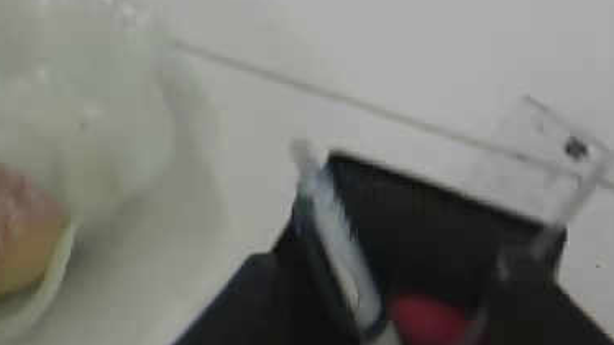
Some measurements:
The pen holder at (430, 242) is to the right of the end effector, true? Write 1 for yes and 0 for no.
1
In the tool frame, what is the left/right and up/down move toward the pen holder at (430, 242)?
Right 1.7 cm, then down 6.8 cm.
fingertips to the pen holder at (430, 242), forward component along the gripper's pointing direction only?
About 10.9 cm.
